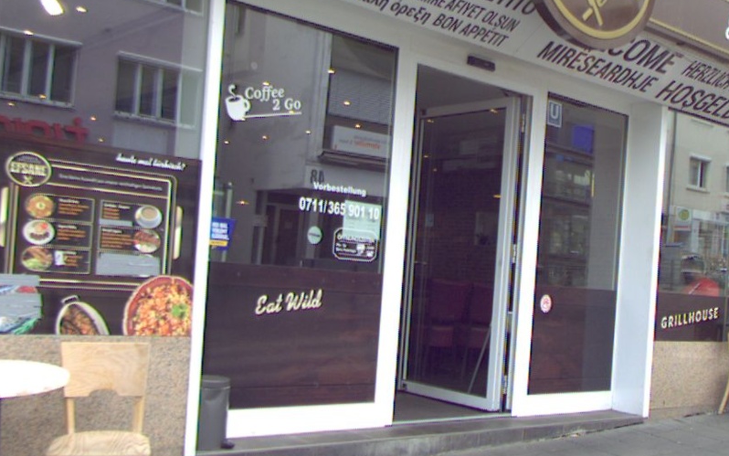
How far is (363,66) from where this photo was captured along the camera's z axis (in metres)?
7.65

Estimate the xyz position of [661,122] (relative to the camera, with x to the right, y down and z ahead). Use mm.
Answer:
(2400, -812, 7263)

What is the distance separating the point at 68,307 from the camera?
13.9ft

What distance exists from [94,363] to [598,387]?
4.46 m

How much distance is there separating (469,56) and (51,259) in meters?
3.23

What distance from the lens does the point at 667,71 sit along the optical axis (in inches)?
271

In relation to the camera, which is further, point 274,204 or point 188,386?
point 274,204

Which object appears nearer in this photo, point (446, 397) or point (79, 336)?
point (79, 336)

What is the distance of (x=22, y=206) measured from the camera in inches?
161

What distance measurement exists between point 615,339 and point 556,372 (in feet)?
2.53

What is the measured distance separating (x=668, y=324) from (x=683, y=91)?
1.82m

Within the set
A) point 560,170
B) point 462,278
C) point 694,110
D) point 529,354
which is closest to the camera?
point 529,354

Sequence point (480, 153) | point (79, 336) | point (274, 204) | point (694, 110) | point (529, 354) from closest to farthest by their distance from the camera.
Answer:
point (79, 336), point (529, 354), point (694, 110), point (480, 153), point (274, 204)

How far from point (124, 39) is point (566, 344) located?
407cm

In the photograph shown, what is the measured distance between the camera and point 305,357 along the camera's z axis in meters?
5.41

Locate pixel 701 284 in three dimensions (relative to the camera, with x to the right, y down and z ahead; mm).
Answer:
(3272, 532, 8695)

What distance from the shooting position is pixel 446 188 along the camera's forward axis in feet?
40.9

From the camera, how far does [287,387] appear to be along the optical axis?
5.30 meters

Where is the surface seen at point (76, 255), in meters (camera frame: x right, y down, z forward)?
(-1.33, 0.13, 4.22)

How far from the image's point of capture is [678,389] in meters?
7.42

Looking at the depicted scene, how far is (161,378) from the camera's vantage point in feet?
14.8

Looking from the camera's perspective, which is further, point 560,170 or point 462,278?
point 560,170

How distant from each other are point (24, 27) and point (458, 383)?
4522 millimetres
